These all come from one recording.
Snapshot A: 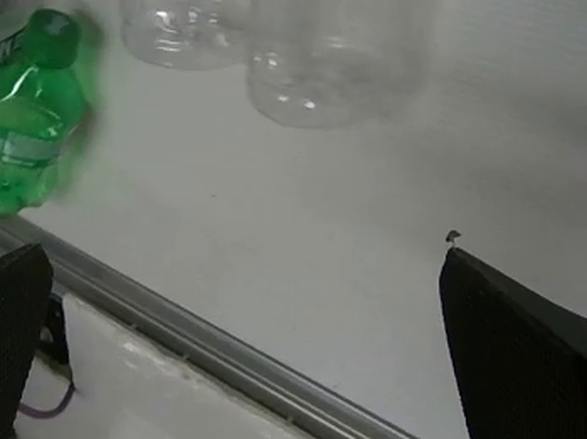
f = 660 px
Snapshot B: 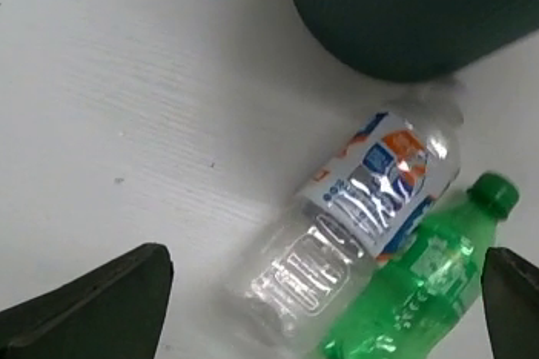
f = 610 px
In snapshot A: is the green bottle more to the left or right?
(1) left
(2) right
1

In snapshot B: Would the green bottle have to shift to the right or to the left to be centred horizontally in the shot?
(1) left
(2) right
1

